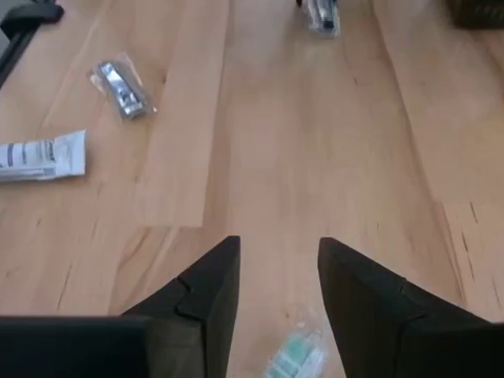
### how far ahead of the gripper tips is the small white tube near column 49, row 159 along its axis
approximately 12.5cm

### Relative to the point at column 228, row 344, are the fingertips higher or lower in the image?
higher

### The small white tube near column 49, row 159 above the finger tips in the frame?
yes

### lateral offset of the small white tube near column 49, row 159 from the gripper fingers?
left 14.9cm

